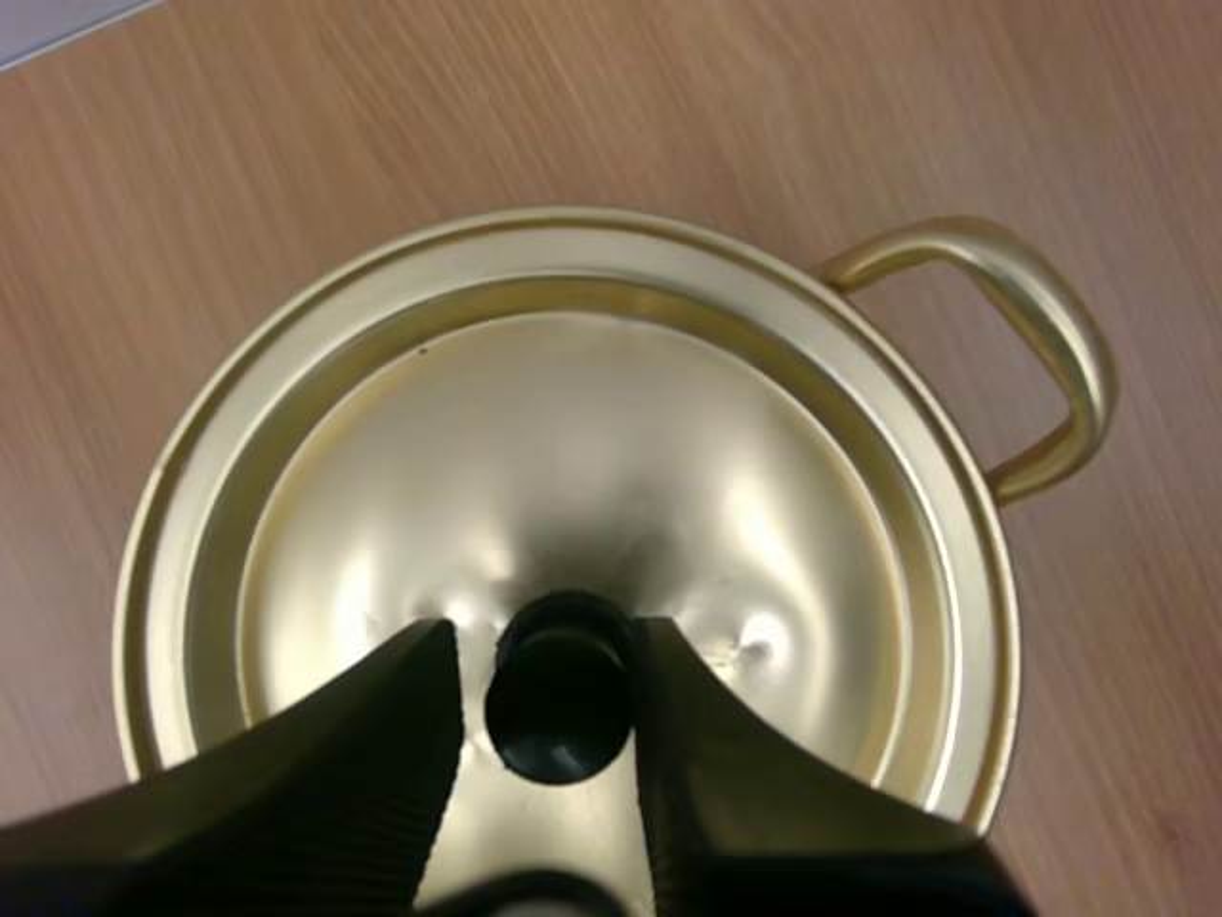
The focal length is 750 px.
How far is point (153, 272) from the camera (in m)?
0.210
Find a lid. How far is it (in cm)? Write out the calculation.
Pixel: (524, 405)
Opposite edges: (128, 555), (1005, 555)
Size in the image = 1005 − 128 = 877 px
Physical size ≈ 16.9 cm
Depth = focal length × physical size ÷ size in the image = 750 × 16.9 ÷ 877 = 14.5 cm
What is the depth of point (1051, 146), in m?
0.203
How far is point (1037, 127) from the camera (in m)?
0.203
